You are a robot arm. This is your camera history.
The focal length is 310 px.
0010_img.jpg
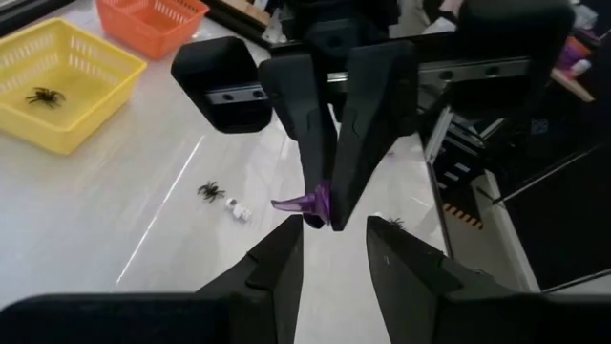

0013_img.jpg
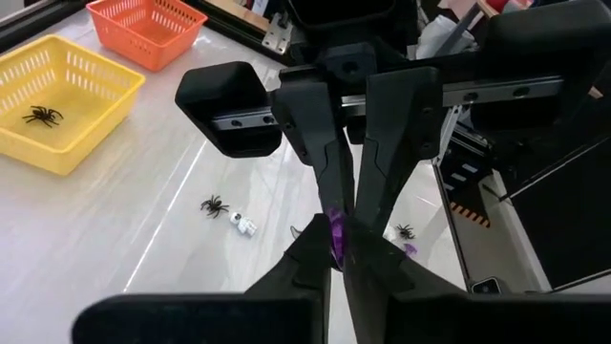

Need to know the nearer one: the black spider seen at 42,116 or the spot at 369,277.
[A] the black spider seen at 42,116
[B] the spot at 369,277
[B] the spot at 369,277
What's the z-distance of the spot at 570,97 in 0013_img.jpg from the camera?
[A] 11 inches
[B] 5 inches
[B] 5 inches
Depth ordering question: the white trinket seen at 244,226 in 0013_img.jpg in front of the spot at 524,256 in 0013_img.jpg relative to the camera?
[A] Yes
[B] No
[A] Yes
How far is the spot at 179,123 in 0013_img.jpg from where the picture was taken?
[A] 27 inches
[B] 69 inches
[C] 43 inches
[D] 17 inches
[D] 17 inches
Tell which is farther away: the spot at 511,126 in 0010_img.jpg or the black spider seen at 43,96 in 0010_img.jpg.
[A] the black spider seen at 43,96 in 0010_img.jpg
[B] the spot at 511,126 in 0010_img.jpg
[B] the spot at 511,126 in 0010_img.jpg
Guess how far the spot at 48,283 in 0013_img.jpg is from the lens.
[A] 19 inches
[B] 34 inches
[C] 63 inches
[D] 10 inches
[D] 10 inches
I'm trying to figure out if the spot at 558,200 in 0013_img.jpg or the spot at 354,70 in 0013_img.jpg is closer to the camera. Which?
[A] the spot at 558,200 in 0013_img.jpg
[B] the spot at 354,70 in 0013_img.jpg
[B] the spot at 354,70 in 0013_img.jpg
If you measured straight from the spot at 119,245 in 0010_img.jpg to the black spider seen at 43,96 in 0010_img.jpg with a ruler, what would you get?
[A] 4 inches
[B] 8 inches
[B] 8 inches
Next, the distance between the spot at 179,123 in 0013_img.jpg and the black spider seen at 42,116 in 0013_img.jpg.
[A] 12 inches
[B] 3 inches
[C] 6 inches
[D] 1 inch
[C] 6 inches
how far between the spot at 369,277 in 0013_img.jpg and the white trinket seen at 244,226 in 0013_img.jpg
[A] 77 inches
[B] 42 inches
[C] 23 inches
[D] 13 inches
[D] 13 inches
